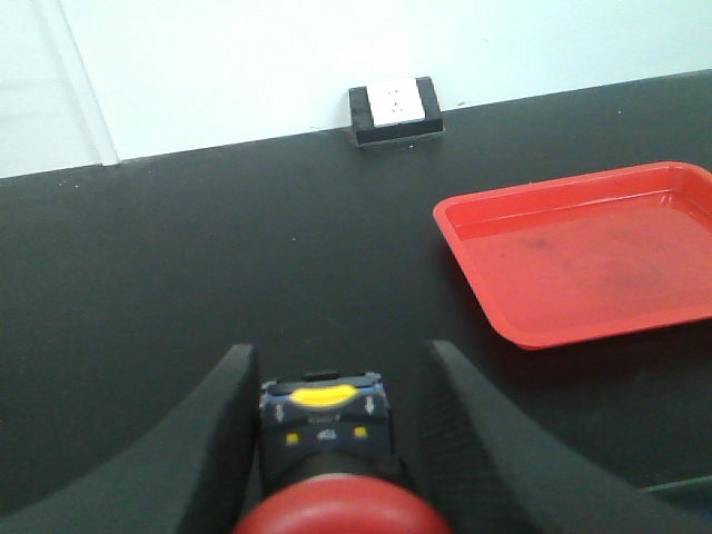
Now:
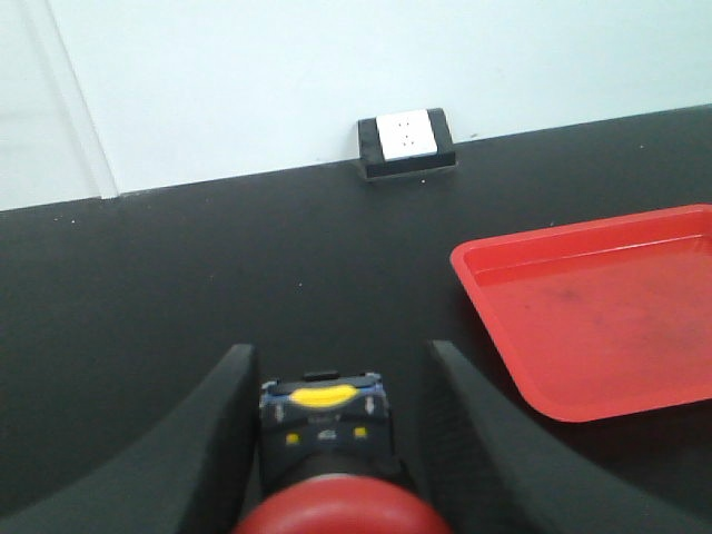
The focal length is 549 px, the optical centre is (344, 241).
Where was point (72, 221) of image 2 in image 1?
[74, 187]
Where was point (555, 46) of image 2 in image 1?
[537, 16]
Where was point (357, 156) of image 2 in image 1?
[349, 123]
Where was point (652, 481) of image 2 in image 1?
[607, 395]
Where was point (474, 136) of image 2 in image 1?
[461, 104]
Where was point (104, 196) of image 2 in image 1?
[105, 163]
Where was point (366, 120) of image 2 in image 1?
[357, 89]
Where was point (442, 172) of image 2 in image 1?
[429, 138]
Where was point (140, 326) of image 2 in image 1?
[146, 278]
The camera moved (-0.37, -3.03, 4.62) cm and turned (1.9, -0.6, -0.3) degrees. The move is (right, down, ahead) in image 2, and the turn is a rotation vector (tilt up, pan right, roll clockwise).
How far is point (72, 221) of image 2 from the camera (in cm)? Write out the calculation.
In image 1: (74, 187)
Lens distortion: small
Without the rotation = (74, 187) rotated by (-1.9, 0.6, 0.3) degrees = (82, 204)
Parallax in y = 204 - 221 = -17 px
Pixels from centre = 204 - 241 = -37 px
Depth = (focal length * move down - pixels from centre * move ahead) / parallax = (549 * (-3.03) - (-37) * 4.62) / (-17) = (-1663.47 - (-170.94)) / (-17) = -1492.53 / (-17) = 87.8 cm
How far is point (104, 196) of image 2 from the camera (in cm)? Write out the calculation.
In image 1: (105, 163)
Lens distortion: small
Without the rotation = (105, 163) rotated by (-1.9, 0.6, 0.3) degrees = (113, 181)
Parallax in y = 181 - 196 = -15 px
Pixels from centre = 181 - 241 = -60 px
Depth = (focal length * move down - pixels from centre * move ahead) / parallax = (549 * (-3.03) - (-60) * 4.62) / (-15) = (-1663.47 - (-277.2)) / (-15) = -1386.27 / (-15) = 92.4 cm
